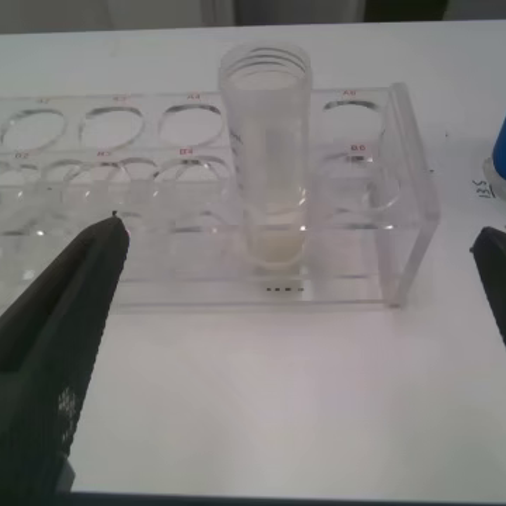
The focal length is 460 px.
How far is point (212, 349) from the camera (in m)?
0.219
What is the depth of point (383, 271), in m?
0.237
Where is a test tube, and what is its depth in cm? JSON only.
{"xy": [263, 69], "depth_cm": 14.7}
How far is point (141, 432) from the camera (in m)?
0.200
